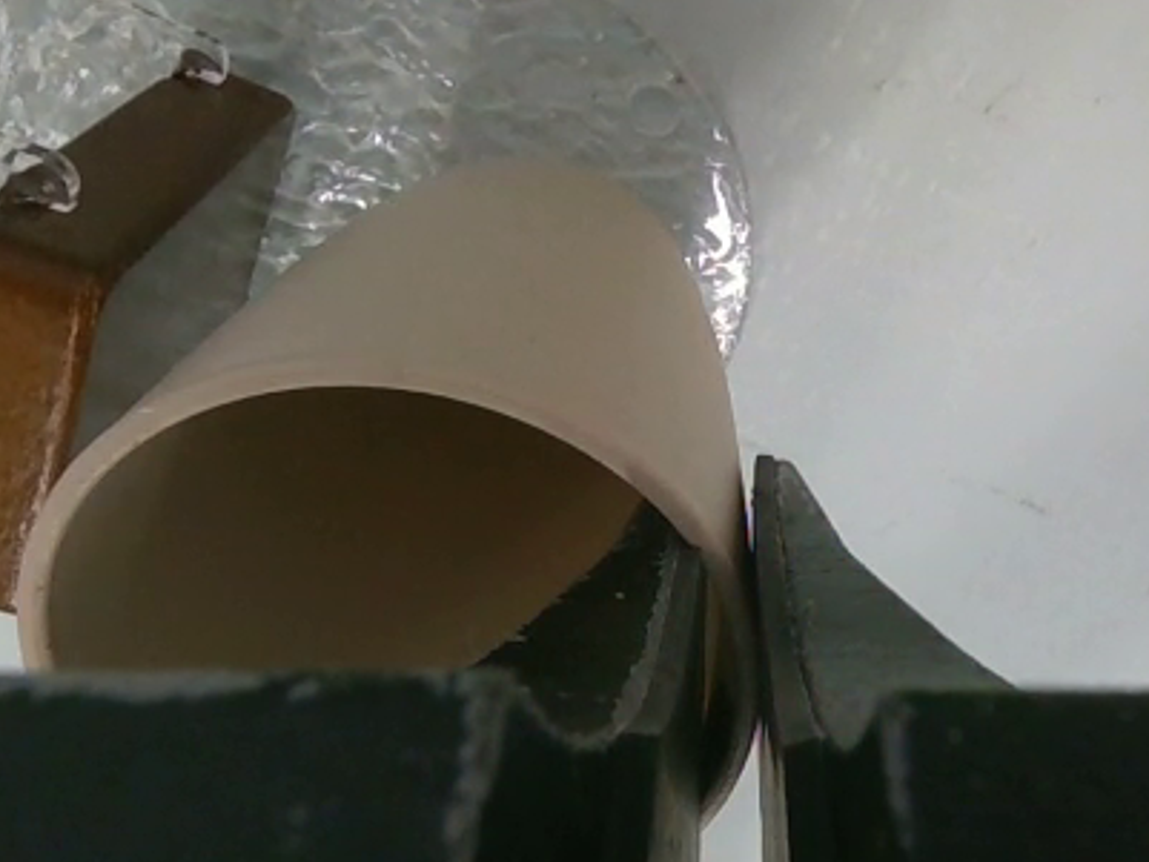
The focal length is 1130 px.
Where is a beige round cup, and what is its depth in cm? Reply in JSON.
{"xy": [414, 445], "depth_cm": 18.3}
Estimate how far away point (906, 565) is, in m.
0.260
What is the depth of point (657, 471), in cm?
10.7
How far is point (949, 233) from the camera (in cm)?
22.1
